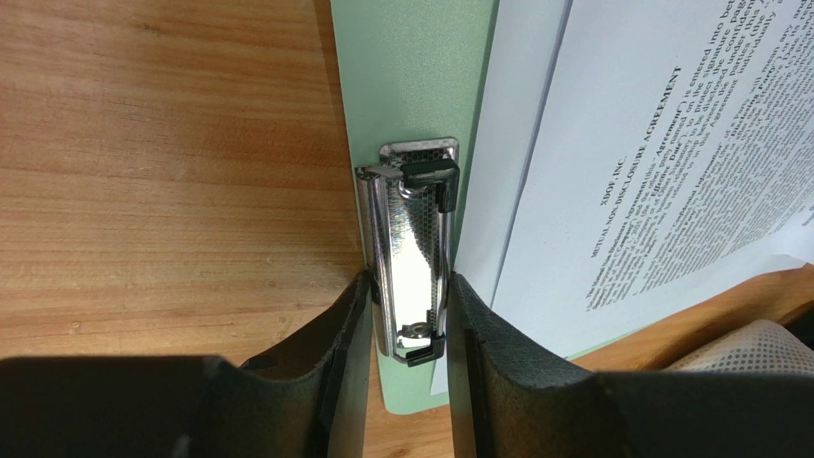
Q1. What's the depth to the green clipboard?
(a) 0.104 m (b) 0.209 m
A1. (a) 0.104 m

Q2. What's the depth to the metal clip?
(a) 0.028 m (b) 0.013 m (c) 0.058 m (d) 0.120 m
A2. (d) 0.120 m

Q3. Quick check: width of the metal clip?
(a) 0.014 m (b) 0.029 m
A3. (b) 0.029 m

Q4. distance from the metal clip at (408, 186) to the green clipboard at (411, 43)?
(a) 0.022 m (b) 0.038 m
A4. (b) 0.038 m

